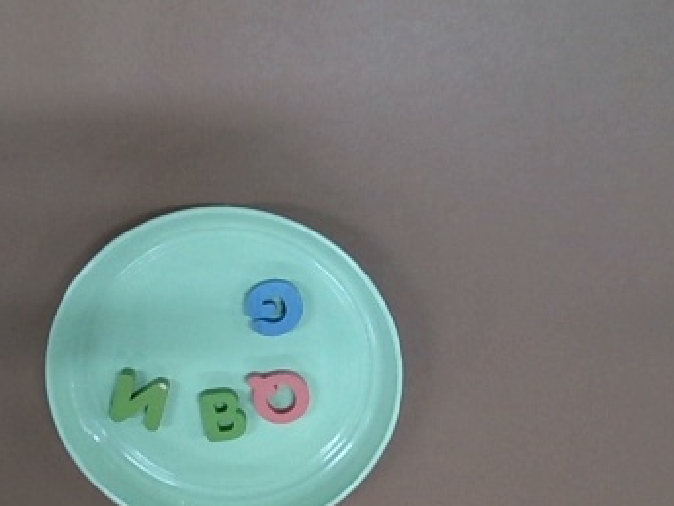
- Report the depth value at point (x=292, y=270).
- 42.0 cm
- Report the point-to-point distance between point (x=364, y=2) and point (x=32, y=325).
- 25.2 cm
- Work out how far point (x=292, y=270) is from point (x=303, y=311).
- 2.5 cm
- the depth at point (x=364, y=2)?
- 39.9 cm
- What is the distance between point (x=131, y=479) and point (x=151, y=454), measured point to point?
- 1.9 cm
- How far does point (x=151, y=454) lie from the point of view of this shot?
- 43.5 cm
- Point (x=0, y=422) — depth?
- 43.0 cm
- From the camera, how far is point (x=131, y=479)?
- 42.8 cm
